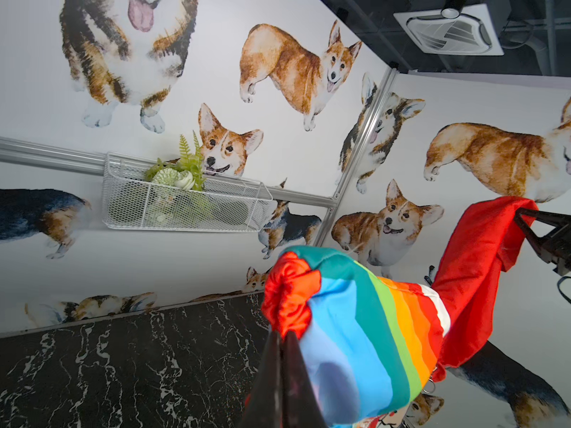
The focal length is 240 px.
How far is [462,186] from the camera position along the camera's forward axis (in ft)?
2.311

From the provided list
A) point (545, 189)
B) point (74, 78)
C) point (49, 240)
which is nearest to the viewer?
point (74, 78)

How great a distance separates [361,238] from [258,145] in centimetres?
51.0

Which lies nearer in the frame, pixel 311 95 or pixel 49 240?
pixel 49 240

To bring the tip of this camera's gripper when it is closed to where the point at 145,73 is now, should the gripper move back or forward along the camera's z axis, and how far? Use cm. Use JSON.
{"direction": "forward", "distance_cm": 37.7}

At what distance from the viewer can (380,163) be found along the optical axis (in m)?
0.879

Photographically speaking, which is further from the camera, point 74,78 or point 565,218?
point 74,78

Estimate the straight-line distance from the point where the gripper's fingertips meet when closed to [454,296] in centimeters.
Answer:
36.7

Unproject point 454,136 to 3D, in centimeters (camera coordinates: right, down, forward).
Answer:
(51.3, -22.2, 72.4)

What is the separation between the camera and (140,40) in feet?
1.463

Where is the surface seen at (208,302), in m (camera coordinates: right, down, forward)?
(-0.271, 0.291, 0.843)

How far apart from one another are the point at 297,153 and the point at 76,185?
57.9 centimetres

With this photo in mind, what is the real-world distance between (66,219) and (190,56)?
1.443 ft

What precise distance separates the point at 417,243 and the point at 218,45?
2.525ft

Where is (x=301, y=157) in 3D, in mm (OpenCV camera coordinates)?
(53, -178, 805)

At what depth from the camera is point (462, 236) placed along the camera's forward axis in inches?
16.38

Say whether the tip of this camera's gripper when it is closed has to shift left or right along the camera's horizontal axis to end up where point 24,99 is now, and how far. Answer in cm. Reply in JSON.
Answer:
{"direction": "left", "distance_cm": 43.9}

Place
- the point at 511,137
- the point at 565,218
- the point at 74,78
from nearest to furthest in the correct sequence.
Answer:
the point at 565,218 < the point at 74,78 < the point at 511,137

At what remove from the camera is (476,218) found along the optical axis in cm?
42.8

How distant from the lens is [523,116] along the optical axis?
0.619 m

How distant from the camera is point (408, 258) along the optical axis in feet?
2.618

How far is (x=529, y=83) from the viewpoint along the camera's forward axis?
61.4 cm

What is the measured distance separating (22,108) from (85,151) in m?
0.102

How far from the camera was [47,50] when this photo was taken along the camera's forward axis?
38.6cm

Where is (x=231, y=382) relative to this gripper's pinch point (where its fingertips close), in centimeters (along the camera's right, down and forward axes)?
(-14.3, 36.8, 54.5)

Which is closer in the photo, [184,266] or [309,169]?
[184,266]

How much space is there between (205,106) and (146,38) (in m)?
0.157
